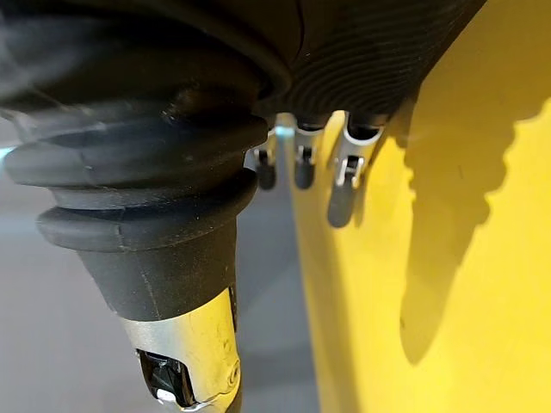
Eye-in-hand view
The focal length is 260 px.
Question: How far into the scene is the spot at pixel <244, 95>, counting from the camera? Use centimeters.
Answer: I'd say 6.3 cm.

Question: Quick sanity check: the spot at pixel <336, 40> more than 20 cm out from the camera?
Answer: nope

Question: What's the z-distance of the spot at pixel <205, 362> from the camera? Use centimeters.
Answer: 9.0 cm.

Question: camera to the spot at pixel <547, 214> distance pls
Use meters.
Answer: Approximately 0.086 m.

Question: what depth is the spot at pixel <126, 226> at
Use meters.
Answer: Around 0.059 m.

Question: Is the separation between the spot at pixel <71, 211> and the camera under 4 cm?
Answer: nope

